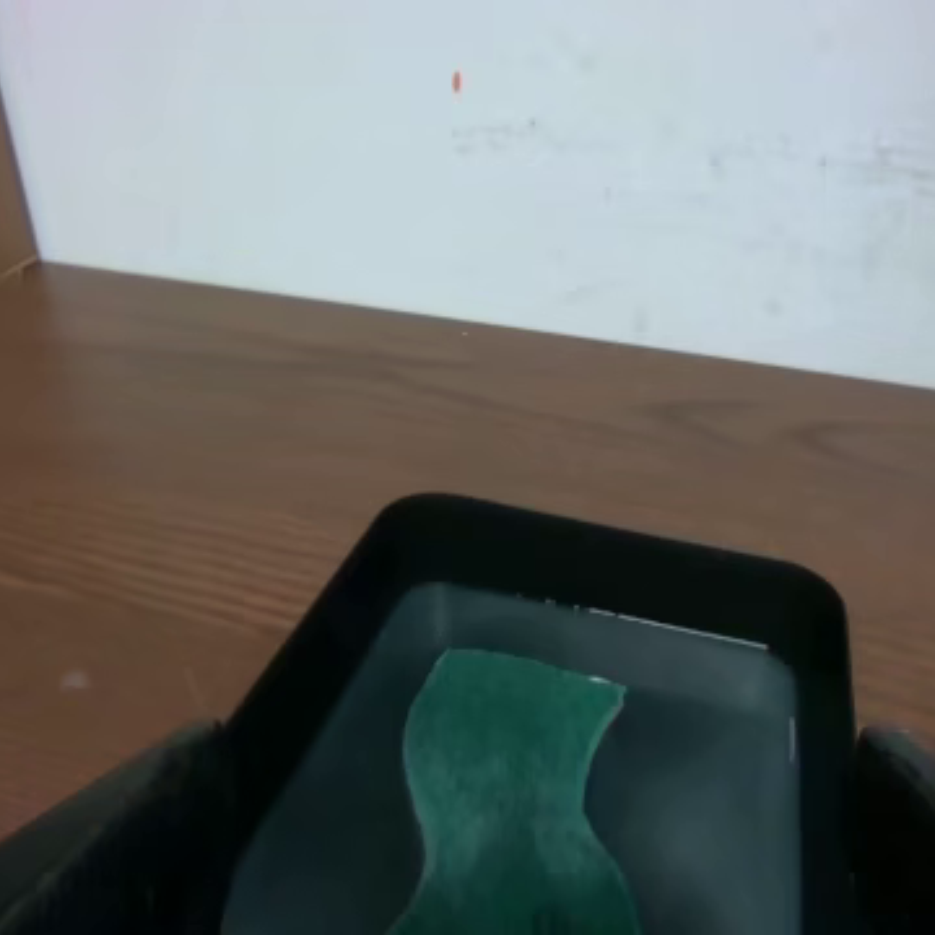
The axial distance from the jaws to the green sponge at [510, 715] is 141mm.
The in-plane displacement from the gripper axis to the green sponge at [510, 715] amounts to 9mm to the left and 121mm down.
